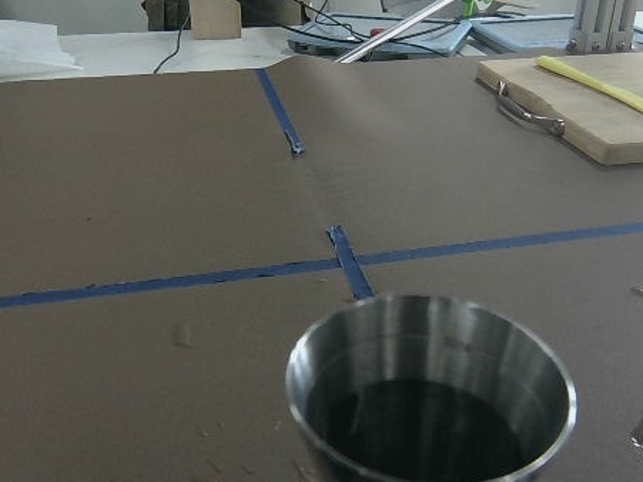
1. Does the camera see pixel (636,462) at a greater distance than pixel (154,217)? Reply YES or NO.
NO
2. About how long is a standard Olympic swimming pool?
An Olympic swimming pool is 50 metres long.
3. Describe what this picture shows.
A shiny metal cup stands in the foreground on a brown-covered table marked with blue tape, with a wooden board at the right and cables and other equipment in the background.
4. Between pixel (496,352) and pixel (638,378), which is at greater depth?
Pixel (638,378)
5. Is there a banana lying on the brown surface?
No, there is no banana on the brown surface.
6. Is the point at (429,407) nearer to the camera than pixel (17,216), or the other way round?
The point at (429,407)
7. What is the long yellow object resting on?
The wooden board
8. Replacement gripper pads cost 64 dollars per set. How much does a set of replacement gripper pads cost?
64 dollars
